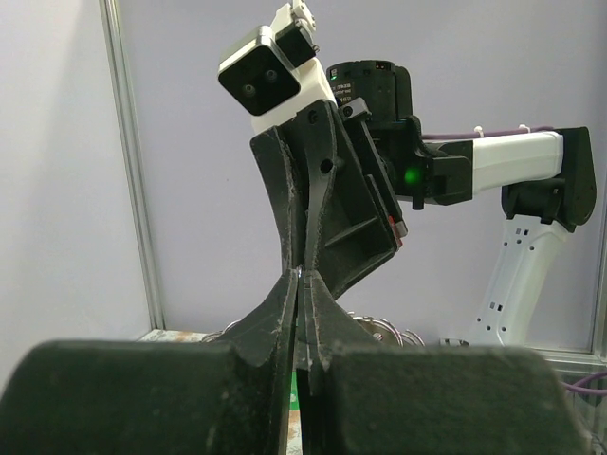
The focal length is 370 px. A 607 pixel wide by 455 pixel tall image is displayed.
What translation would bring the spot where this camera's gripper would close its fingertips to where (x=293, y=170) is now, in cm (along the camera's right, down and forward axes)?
(-0.3, -5.4, 6.2)

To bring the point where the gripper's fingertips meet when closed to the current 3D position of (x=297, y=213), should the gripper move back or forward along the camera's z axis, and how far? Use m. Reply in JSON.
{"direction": "forward", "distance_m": 0.045}

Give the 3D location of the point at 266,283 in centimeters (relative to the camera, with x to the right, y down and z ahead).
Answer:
(-10.1, 13.0, 93.8)

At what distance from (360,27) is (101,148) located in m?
0.627

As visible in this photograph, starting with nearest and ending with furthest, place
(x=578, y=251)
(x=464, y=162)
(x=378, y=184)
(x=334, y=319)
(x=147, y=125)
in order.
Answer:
(x=334, y=319) < (x=378, y=184) < (x=464, y=162) < (x=578, y=251) < (x=147, y=125)

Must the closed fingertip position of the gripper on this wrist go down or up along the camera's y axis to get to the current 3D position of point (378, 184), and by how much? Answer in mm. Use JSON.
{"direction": "up", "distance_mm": 48}

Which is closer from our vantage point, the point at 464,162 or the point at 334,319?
the point at 334,319

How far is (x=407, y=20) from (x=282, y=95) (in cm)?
60.6

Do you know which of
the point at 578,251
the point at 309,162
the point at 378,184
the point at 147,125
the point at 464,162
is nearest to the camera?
the point at 309,162

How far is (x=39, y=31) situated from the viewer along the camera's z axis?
2.283 ft

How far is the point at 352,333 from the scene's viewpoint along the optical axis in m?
0.083

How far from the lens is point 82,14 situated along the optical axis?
786mm

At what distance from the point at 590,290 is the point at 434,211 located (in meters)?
0.340

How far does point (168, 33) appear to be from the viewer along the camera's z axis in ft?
2.730

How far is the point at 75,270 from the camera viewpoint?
2.540 feet

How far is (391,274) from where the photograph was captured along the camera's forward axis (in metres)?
0.826

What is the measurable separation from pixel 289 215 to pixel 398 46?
2.174ft

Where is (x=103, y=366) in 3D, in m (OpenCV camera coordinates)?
(-0.018, 0.012, 0.032)

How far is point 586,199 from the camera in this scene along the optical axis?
453 millimetres

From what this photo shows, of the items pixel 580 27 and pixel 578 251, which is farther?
pixel 578 251

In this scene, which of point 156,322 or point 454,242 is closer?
point 454,242

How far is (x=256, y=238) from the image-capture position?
888 mm

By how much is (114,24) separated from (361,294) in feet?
2.781

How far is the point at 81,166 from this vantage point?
0.786 metres

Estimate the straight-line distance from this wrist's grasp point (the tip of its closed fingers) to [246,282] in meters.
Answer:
0.791

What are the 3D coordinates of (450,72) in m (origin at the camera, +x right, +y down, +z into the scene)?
(0.279, -0.310, 0.707)

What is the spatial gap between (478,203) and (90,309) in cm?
86.4
